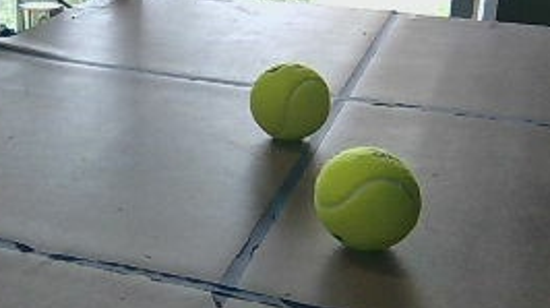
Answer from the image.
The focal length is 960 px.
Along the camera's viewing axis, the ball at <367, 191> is sixty centimetres out.
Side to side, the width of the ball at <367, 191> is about seven centimetres.
